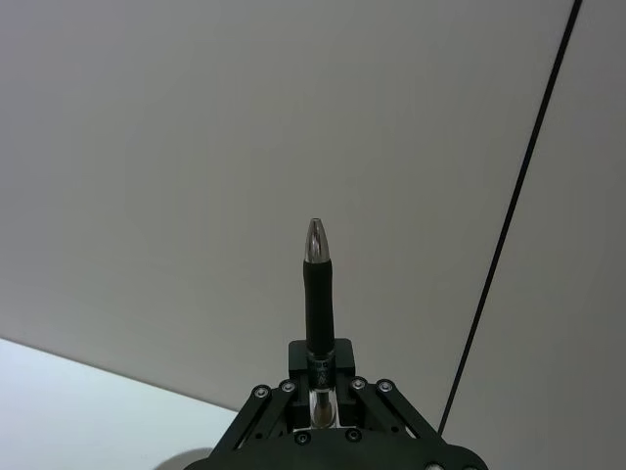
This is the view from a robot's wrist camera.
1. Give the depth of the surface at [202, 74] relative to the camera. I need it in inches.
approximately 10.8 inches
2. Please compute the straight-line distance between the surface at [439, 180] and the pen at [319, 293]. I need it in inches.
approximately 5.9 inches
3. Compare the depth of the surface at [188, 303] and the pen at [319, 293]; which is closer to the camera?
the pen at [319, 293]
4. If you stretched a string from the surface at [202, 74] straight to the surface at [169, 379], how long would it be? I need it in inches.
approximately 14.0 inches
